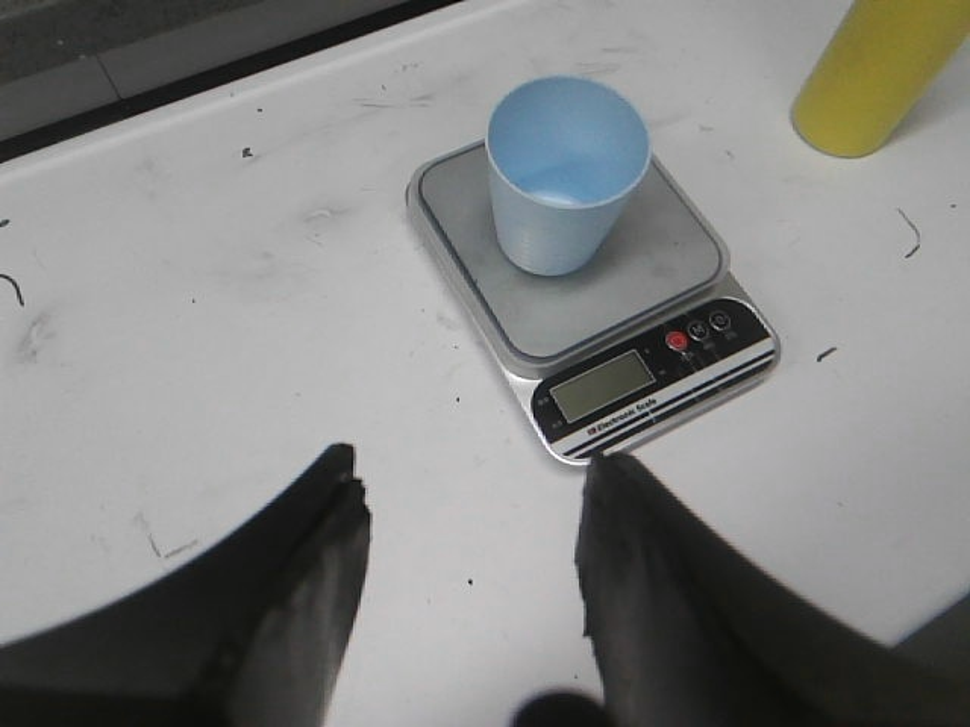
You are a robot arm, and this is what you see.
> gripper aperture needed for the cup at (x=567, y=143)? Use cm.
About 7.2 centimetres, judging by the image.
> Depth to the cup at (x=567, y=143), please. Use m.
About 0.382 metres.
